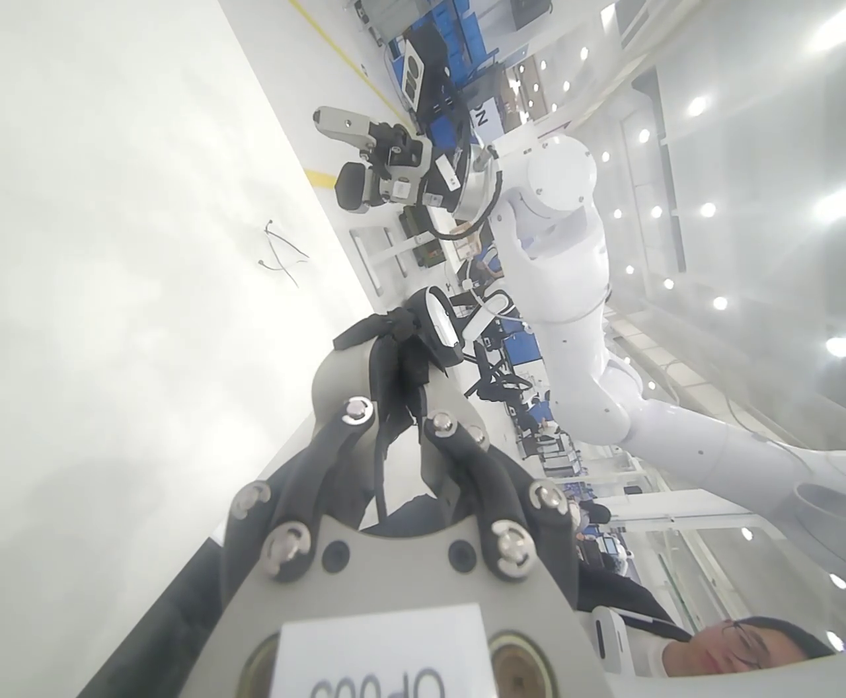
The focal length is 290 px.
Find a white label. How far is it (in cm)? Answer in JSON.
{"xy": [430, 653], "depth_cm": 4.7}
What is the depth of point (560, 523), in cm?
6.9
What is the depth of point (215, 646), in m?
0.049
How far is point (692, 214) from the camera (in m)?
4.469
